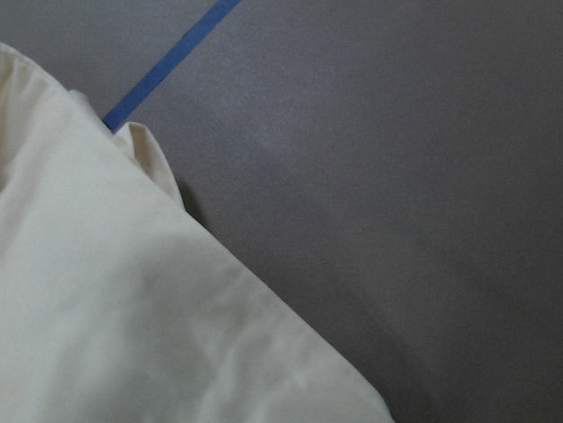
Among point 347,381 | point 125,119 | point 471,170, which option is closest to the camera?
point 347,381

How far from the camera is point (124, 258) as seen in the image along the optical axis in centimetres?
17.3

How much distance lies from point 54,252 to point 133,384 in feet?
0.219

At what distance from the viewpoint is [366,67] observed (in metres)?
0.196

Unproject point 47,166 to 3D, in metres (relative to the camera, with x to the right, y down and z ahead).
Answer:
(-0.106, -0.020, 0.190)

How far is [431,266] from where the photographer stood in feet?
0.554

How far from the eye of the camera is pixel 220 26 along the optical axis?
0.219 metres

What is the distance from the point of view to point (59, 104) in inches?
7.54

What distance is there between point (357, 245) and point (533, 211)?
7.1cm

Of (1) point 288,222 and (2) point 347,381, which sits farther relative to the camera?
(1) point 288,222

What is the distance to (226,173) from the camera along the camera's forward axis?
0.198 metres

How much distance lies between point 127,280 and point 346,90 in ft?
0.423

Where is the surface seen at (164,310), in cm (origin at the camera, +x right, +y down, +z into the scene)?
(-4.8, 4.0, 17.0)

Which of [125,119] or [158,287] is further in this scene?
[125,119]

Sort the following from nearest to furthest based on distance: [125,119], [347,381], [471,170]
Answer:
[347,381] → [471,170] → [125,119]

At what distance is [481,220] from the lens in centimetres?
16.9

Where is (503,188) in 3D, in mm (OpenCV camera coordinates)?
(91, -9, 171)

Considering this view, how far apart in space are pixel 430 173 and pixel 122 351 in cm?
14.7

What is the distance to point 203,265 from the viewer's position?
17.1 centimetres

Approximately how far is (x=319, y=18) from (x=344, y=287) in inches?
5.23

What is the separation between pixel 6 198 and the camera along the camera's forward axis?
0.625ft

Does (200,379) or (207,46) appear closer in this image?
(200,379)

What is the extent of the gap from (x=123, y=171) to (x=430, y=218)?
13.2 centimetres
